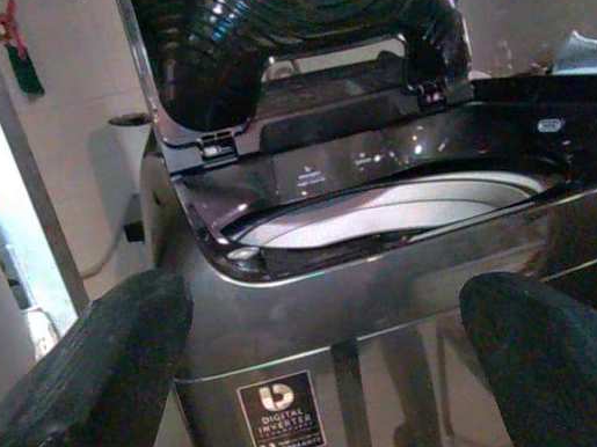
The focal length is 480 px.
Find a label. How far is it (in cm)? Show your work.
Position in the image: (284, 412)
Opposite edges: (248, 426), (315, 408)
Size in pixels = √((315 - 248)² + (426 - 408)²) = 69 px
Actual size ≈ 4.9 cm
Distance = focal length × actual size / size in pixels = 480 × 4.9 / 69 = 34.1 cm
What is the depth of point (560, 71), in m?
0.627
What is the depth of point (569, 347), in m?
0.071
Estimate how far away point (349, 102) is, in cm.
66.1
